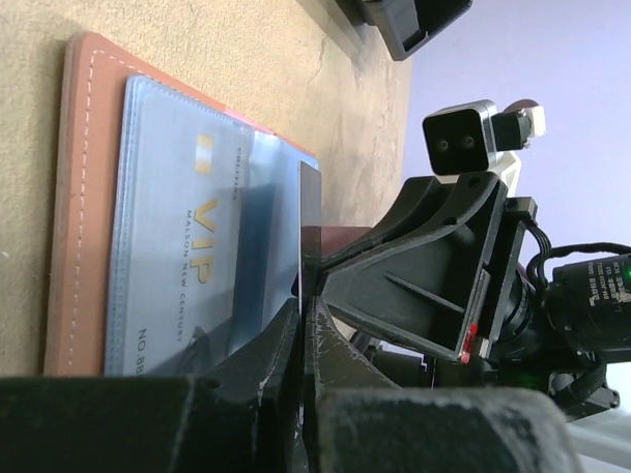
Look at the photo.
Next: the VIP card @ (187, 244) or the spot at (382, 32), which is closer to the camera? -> The closer one is the VIP card @ (187, 244).
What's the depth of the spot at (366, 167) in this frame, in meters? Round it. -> About 0.38m from the camera.
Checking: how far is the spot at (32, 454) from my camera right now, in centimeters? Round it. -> Close to 3cm.
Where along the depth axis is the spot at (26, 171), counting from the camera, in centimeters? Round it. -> Estimated at 8cm.
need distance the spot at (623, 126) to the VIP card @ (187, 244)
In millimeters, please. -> Somewhere around 674mm.
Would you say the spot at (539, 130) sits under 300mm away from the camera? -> yes
